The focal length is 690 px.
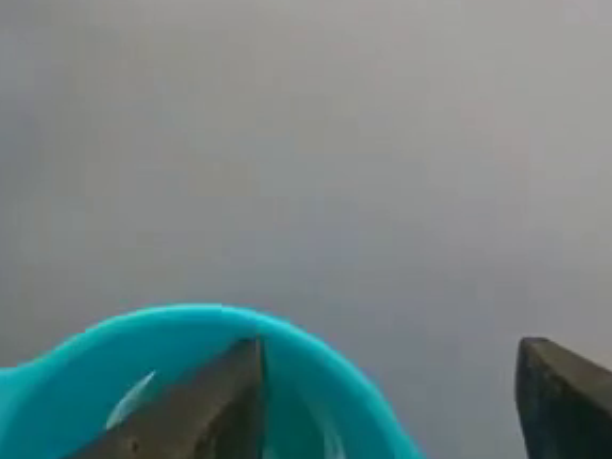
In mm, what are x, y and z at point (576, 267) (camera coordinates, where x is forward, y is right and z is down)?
(147, 59, 8)

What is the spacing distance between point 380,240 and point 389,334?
0.021 m

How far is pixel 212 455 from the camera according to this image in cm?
7.3

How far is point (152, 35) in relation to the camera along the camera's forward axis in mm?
154

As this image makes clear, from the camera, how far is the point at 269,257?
0.153 m

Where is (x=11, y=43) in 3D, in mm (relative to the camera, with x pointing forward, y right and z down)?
(157, -65, -41)

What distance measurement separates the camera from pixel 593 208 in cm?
14.7

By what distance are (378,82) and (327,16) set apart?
1.8cm

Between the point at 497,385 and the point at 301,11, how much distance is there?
0.092 metres

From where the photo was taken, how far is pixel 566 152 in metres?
0.147

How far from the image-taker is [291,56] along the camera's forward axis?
15.2cm

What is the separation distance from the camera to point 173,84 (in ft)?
0.504

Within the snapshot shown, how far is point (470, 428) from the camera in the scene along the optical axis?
0.491 ft

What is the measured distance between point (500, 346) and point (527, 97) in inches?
2.14
